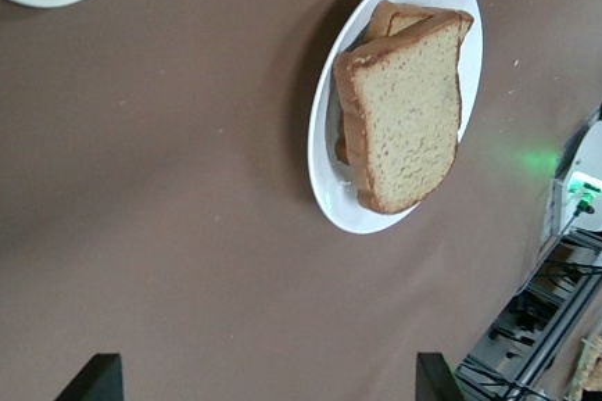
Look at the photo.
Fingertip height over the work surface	17.5 cm
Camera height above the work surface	26.6 cm
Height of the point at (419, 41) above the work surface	5.5 cm
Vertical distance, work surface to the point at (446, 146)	6.5 cm
